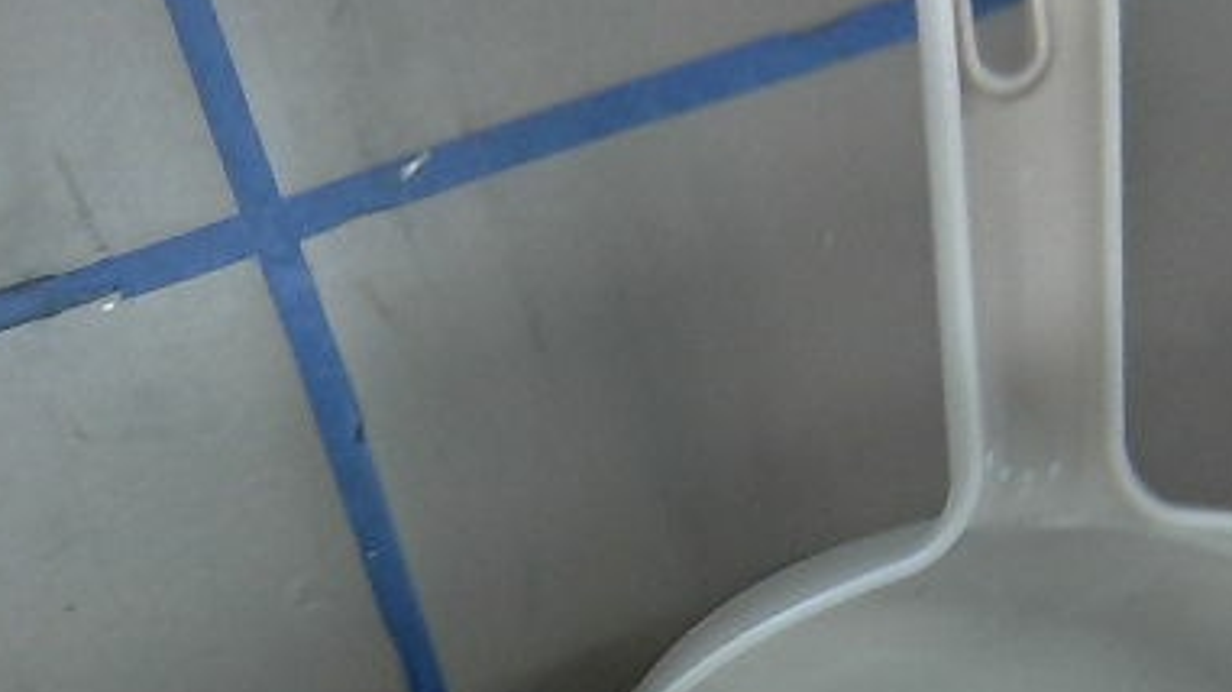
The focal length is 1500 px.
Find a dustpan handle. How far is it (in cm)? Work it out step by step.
Pixel: (1020, 92)
Edge pixels: (930, 147), (1118, 140)
Apparent size = √((1118 - 930)² + (147 - 140)²) = 188 px
Physical size ≈ 4.0 cm
Distance from the camera = focal length × physical size / apparent size = 1500 × 4.0 / 188 = 31.9 cm
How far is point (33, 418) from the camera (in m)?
0.336
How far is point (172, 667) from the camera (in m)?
0.341
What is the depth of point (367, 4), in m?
0.325
